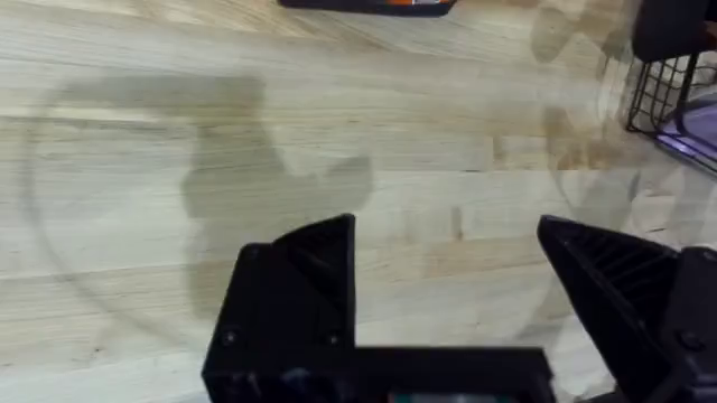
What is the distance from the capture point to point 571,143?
1.935ft

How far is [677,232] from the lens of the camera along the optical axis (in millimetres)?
713

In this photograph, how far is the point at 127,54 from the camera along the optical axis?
1.198ft

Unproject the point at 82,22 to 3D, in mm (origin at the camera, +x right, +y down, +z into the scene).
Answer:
(-234, -157, 350)

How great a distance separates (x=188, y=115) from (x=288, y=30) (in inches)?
5.24

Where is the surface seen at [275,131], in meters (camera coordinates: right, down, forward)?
(-0.083, -0.077, 0.423)

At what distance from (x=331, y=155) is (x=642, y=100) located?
51.7 centimetres

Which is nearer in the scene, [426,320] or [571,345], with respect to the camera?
[426,320]

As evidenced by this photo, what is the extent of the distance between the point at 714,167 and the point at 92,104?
0.95 m

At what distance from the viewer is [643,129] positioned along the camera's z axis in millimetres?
641

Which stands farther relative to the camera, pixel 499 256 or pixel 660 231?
pixel 660 231

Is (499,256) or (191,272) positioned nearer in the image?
(191,272)

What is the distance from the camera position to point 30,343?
0.36 m

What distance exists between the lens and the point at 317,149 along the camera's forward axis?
0.44 m

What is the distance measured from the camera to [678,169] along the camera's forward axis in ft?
2.27

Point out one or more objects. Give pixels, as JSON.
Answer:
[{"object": "rack", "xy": [672, 102]}]

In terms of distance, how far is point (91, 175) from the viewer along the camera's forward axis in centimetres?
36.4

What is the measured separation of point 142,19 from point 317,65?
0.545 feet
